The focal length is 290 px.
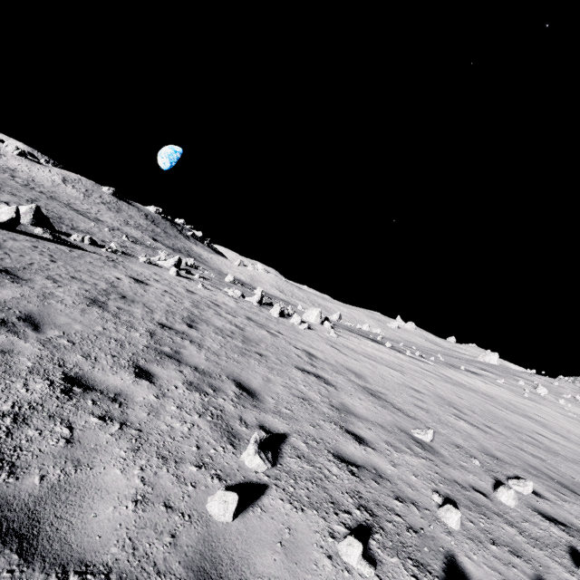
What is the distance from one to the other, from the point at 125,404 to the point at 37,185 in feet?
239

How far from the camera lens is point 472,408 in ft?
39.0

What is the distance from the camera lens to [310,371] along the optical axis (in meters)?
8.91

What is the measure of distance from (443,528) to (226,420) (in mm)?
3321

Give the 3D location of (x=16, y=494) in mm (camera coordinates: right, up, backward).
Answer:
(-2159, -1614, -2291)

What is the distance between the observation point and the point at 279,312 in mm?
17750

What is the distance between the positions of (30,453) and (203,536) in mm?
1773

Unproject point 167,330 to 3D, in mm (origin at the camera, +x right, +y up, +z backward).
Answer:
(-3293, -1082, -7777)

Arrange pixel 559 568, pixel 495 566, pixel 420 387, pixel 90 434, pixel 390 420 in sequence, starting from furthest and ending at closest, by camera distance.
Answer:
pixel 420 387
pixel 390 420
pixel 559 568
pixel 495 566
pixel 90 434

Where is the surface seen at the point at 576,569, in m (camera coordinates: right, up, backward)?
(4.04, -3.94, -4.09)

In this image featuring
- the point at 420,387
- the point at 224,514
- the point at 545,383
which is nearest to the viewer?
the point at 224,514

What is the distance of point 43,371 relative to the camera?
157 inches

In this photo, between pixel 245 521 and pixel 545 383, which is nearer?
pixel 245 521

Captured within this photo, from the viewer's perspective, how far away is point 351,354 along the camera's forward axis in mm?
13812

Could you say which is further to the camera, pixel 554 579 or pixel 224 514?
pixel 554 579

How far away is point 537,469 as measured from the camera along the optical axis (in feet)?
25.1

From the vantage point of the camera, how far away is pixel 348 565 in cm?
278

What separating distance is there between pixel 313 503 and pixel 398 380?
972 centimetres

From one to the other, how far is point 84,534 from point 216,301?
13901mm

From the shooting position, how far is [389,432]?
642 cm

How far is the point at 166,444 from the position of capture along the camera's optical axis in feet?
11.4

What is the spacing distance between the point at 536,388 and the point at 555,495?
65.7 ft

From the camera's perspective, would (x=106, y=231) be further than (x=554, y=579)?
Yes
